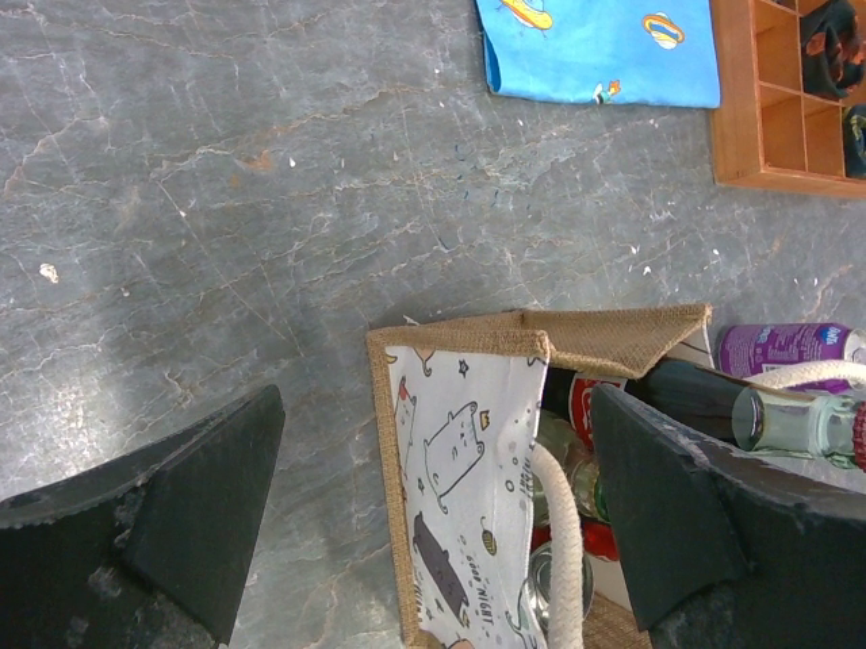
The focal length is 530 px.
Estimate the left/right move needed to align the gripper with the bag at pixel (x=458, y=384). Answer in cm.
Right by 1 cm
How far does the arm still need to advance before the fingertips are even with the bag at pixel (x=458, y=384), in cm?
7 cm
